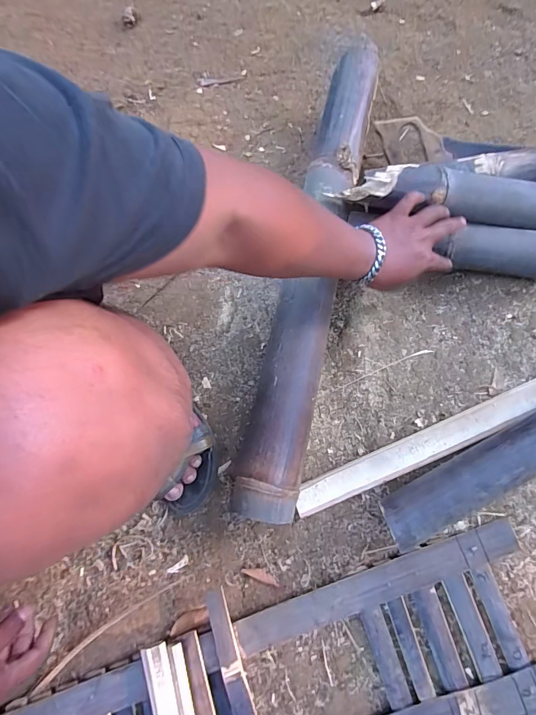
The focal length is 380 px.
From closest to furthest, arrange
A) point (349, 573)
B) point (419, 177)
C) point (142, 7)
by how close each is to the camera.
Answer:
point (419, 177) < point (349, 573) < point (142, 7)

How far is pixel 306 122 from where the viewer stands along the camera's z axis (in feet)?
2.23

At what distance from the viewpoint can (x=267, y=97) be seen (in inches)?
27.60

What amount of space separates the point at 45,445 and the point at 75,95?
157 millimetres

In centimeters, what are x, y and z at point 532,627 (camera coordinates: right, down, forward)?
(36.3, 36.1, 47.0)

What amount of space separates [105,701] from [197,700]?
0.12m

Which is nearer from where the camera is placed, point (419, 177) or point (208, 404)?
point (419, 177)

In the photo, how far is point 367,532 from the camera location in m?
0.54

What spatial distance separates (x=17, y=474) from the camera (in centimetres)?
16.0

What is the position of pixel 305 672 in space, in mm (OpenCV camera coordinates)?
(63, 421, 527)

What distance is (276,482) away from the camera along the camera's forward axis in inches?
18.94

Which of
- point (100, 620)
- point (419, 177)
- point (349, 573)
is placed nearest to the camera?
point (419, 177)

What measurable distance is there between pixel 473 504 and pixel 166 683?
44.0cm

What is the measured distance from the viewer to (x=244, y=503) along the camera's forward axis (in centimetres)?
48.6

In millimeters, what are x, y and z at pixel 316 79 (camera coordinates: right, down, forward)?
(106, -541, 699)

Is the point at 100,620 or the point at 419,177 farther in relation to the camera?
the point at 100,620

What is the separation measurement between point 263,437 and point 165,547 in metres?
0.24

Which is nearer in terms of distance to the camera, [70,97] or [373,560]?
[70,97]

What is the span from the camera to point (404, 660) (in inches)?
19.15

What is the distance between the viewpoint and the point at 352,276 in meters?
0.42

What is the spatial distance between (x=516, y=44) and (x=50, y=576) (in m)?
1.20

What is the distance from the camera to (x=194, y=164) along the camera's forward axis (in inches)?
9.20

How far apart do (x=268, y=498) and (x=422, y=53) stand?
2.759 ft
